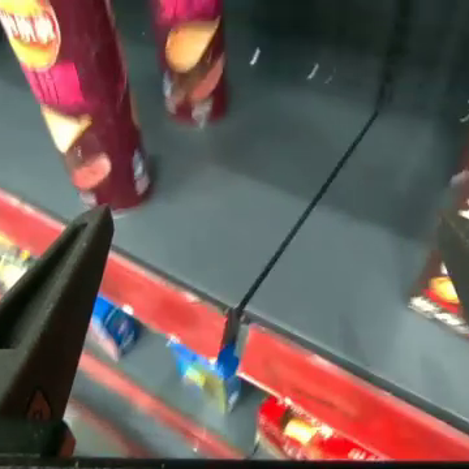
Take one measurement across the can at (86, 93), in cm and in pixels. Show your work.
Physical size ≈ 6.2 cm
Endpoints: (42, 112), (127, 76)
Size in the image = sqrt((127 - 42)^2 + (112 - 76)^2) = 92 px
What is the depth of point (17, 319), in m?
0.084
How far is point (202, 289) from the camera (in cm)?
30.6
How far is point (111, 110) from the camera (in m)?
0.297
